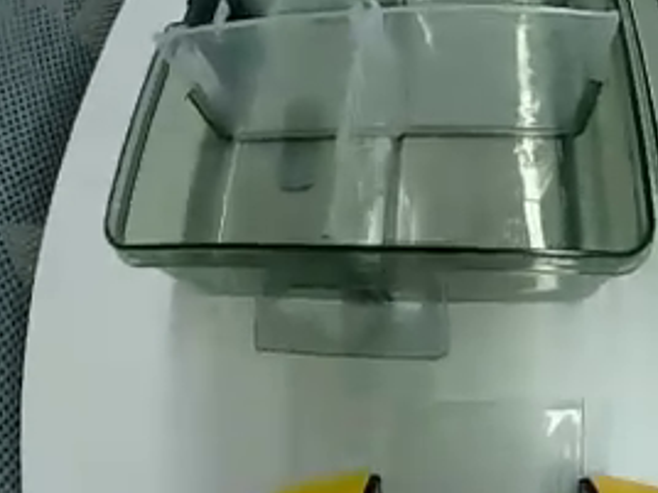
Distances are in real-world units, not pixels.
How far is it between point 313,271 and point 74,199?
127mm

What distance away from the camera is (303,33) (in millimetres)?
114

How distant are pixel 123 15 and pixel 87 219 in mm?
101

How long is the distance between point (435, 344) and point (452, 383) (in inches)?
0.45

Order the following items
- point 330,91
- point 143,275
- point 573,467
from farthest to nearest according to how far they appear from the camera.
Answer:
point 143,275
point 330,91
point 573,467

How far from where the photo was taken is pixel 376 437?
0.129 metres

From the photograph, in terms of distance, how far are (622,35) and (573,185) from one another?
5.0 centimetres

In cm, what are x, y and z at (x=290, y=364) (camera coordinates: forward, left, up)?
(14.1, 1.1, -3.2)

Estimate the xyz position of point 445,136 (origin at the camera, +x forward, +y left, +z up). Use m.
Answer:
(0.149, -0.034, 0.033)

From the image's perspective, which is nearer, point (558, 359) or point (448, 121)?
point (558, 359)

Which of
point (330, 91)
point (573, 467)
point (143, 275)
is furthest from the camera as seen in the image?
point (143, 275)

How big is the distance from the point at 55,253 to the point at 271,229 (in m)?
0.091

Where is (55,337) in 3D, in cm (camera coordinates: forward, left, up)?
(16.6, 10.1, -3.1)

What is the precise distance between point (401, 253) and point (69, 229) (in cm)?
14.2

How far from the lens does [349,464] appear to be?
12.8cm

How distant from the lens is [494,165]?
0.142 meters

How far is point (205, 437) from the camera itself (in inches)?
5.55

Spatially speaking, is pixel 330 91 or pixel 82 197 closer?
pixel 330 91

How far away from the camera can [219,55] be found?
4.92 inches

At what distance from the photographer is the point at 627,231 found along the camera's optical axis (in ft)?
0.290

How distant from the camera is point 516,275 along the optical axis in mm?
98

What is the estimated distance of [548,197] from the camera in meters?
0.135

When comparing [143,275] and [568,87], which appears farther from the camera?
[143,275]
